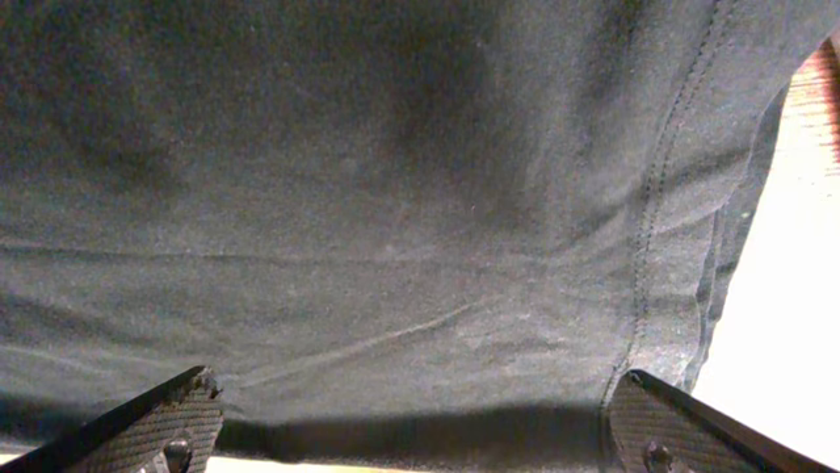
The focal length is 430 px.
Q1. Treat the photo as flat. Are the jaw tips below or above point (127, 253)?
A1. Below

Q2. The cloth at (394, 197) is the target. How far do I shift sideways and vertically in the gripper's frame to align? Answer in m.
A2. 0.01 m to the left, 0.03 m up

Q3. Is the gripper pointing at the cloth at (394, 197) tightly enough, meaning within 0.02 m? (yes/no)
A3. No

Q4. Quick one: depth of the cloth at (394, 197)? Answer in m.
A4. Roughly 0.12 m

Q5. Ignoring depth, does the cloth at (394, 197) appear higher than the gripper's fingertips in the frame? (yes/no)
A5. Yes

